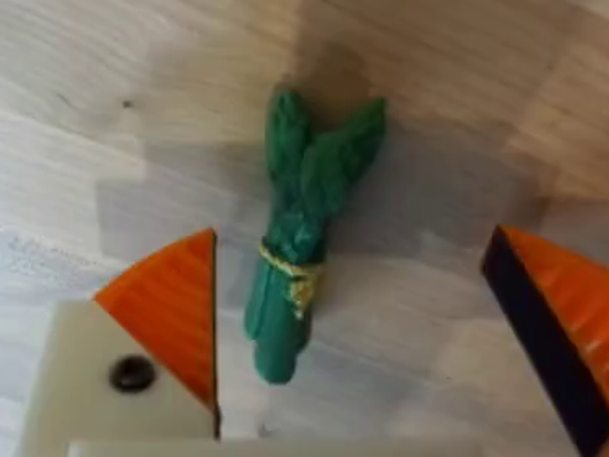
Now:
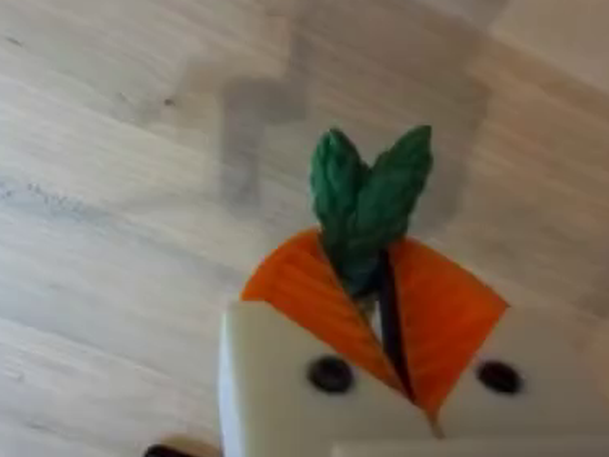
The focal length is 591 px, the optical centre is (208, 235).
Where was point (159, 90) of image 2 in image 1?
[115, 88]
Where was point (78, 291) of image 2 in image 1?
[24, 345]
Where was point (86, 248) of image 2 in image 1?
[30, 293]
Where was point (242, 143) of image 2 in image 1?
[231, 158]
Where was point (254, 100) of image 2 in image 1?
[245, 99]
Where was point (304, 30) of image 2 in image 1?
[315, 1]
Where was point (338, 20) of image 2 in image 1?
out of view
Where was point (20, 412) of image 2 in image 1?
out of view
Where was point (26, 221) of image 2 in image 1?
out of view
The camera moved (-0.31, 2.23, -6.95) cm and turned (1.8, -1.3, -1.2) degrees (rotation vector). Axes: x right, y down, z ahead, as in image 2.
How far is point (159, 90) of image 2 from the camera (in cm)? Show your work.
Same point in image 1: (115, 88)
Lens distortion: small
With the camera's turn undone = (115, 88) rotated by (-1.8, 1.3, 1.2) degrees = (132, 106)
Parallax in x = 132 − 159 = -27 px
Pixels from centre = 132 − 208 = -76 px
Depth = (focal length × move right − pixels from centre × move ahead) / parallax = (591 × (-0.31) − (-76) × (-6.95)) / (-27) = (-183.21 − 528.2) / (-27) = -711.41 / (-27) = 26.3 cm
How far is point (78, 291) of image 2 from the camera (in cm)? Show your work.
Same point in image 1: (24, 345)
Lens distortion: small
With the camera's turn undone = (24, 345) rotated by (-1.8, 1.3, 1.2) degrees = (35, 360)
Parallax in y = 360 − 291 = 69 px
Pixels from centre = 360 − 235 = 125 px
Depth = (focal length × move down − pixels from centre × move ahead) / parallax = (591 × 2.23 − 125 × (-6.95)) / 69 = (1317.93 − (-868.75)) / 69 = 2186.68 / 69 = 31.7 cm
